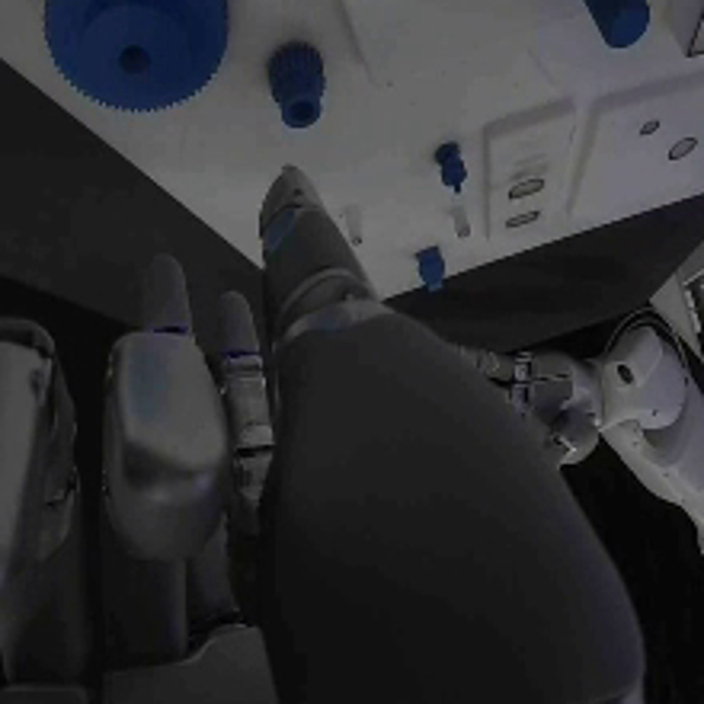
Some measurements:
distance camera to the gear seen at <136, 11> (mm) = 100
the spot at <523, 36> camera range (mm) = 163
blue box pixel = can't see any blue box
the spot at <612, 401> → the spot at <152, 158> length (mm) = 463
